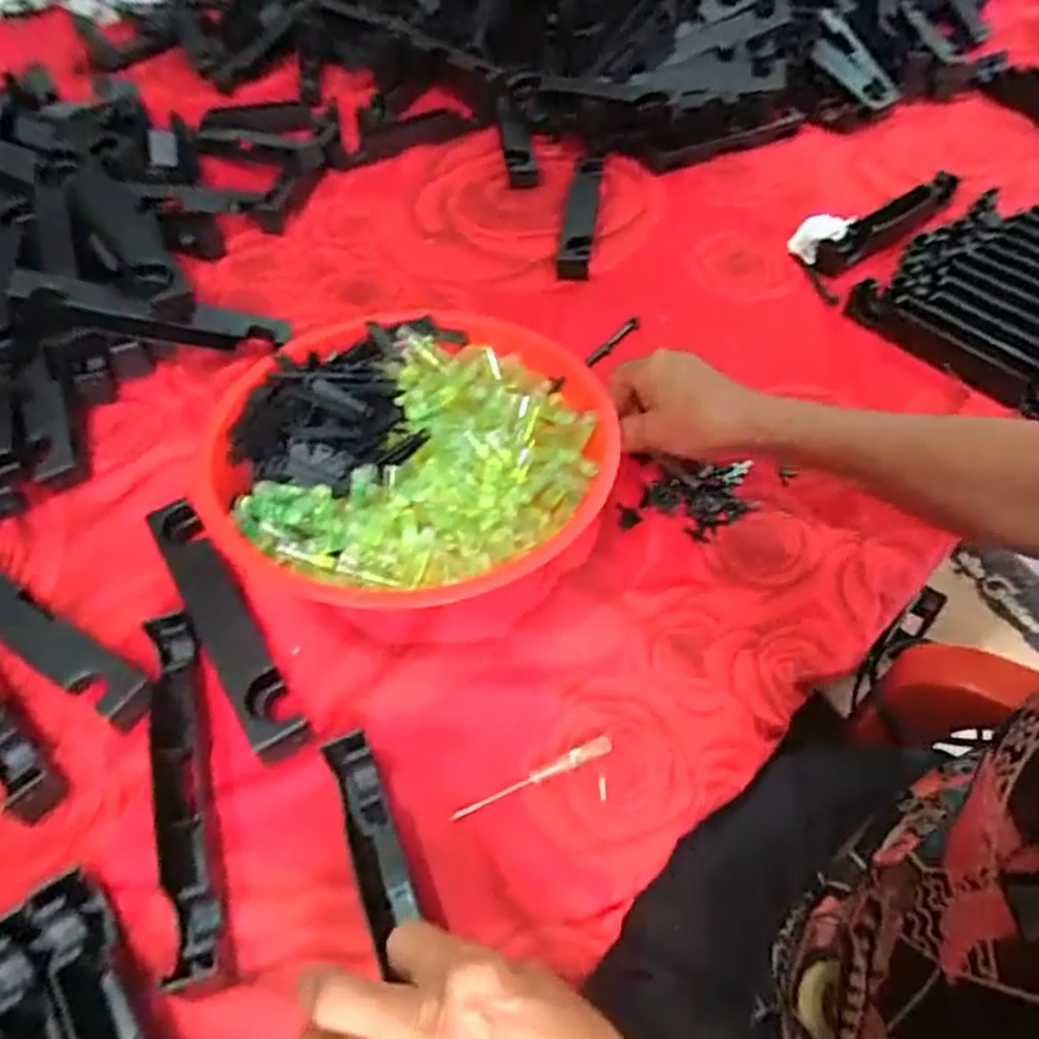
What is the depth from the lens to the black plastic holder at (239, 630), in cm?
45.1
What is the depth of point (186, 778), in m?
0.367
